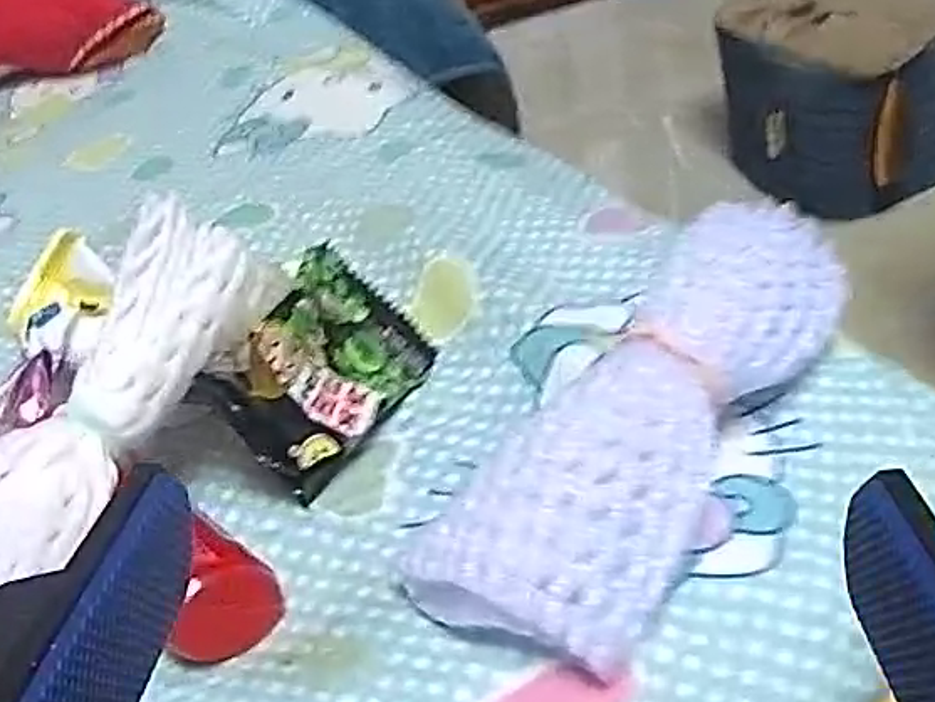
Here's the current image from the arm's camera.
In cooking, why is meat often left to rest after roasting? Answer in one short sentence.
Resting helps the meat keep more of its juices when it is cut.

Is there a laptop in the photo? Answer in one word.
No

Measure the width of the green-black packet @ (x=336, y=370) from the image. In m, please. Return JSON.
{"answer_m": 0.045}

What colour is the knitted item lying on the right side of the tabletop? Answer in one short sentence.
The knitted item on the right is pale lavender.

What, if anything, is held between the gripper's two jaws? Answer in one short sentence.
The gripper's jaws are open and aren't holding anything.

